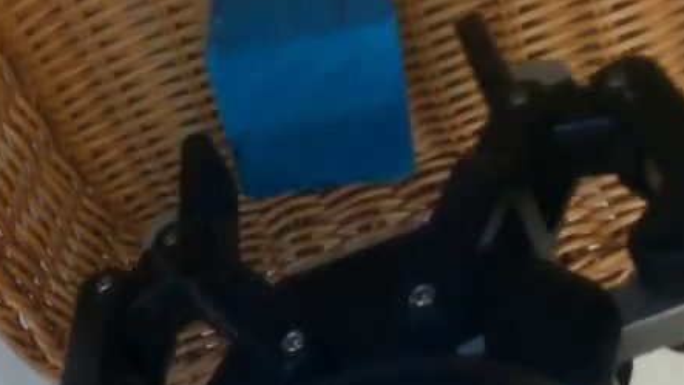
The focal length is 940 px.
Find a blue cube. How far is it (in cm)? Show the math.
Position in the image: (306, 59)
Endpoints: (215, 94), (402, 57)
Size in the image = sqrt((402 - 215)^2 + (94 - 57)^2) = 191 px
Physical size ≈ 4.8 cm
Depth = focal length * physical size / size in the image = 940 * 4.8 / 191 = 23.6 cm
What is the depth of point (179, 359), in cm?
31.5
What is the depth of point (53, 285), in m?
0.314
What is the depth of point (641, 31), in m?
0.290
